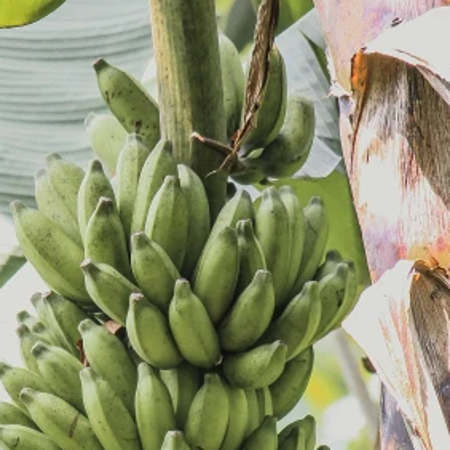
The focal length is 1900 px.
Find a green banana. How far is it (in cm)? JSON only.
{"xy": [273, 240], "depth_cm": 206.7}
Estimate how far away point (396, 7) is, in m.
1.86
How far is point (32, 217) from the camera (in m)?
2.12
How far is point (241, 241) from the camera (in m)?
2.01
